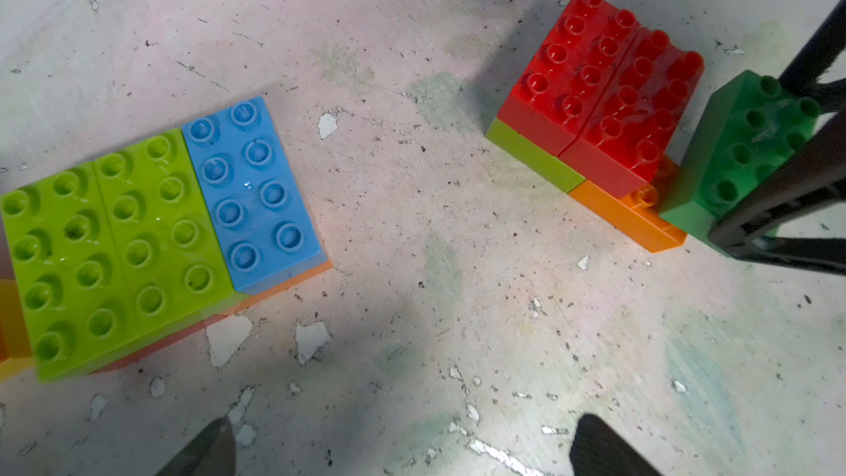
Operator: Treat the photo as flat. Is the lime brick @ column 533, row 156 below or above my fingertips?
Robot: In the photo, the lime brick @ column 533, row 156 is above the fingertips.
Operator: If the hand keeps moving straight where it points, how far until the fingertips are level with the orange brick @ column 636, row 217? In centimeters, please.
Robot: Looks like 8.4 cm.
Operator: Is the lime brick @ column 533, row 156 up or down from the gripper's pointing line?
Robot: You'd move up.
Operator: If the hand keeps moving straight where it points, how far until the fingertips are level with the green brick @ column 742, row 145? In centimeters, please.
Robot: Looks like 7.2 cm.
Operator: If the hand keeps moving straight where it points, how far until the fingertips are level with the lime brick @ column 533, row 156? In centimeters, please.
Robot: Looks like 10.7 cm.
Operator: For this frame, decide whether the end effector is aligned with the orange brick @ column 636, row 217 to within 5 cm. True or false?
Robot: False
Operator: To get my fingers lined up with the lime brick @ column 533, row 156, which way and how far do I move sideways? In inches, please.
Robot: Should be 2.4 in right.
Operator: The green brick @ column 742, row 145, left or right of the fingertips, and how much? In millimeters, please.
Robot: Just about 123 mm right.
